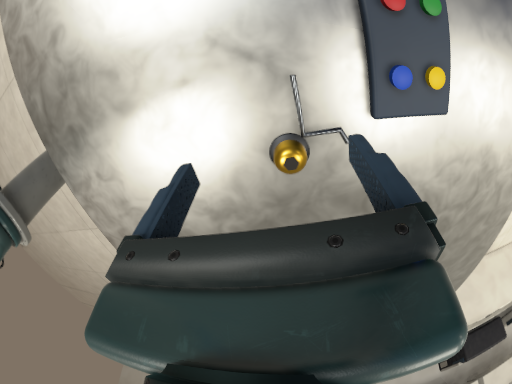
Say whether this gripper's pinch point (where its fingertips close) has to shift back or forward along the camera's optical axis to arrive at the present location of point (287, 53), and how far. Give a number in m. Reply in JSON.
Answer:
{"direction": "forward", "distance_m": 0.068}

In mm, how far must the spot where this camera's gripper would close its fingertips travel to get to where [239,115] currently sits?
146

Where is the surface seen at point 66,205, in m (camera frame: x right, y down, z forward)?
(-1.823, 0.130, 1.580)

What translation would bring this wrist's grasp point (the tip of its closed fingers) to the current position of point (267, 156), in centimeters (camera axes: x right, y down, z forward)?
(0.7, -2.7, 15.5)

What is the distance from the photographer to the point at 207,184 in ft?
1.124

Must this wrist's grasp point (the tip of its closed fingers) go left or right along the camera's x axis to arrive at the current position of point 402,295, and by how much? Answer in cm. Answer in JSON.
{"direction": "right", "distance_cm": 2.4}

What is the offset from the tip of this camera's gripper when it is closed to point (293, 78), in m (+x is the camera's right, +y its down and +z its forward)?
(0.034, -0.109, 0.080)

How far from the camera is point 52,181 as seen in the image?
398 mm

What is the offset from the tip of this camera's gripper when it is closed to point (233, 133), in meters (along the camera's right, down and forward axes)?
(-0.039, -0.056, 0.137)

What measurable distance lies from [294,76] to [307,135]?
78 millimetres

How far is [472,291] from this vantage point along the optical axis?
1504mm

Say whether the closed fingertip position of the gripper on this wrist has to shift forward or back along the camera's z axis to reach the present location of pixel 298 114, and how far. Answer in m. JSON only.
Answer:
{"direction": "forward", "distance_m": 0.108}

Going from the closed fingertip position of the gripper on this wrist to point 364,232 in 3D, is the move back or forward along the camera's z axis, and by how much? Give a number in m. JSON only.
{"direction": "back", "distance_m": 0.094}

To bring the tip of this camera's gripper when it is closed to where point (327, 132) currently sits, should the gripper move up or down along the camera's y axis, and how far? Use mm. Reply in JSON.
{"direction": "up", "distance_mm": 55}

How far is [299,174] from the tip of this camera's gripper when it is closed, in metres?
0.178

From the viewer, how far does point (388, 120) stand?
0.837 ft

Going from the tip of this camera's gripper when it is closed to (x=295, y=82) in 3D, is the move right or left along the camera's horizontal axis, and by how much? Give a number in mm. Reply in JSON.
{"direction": "right", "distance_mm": 37}

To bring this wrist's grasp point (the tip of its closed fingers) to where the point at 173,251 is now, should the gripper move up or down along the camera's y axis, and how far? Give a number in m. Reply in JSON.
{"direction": "down", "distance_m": 0.042}

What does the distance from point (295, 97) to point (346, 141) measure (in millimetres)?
91
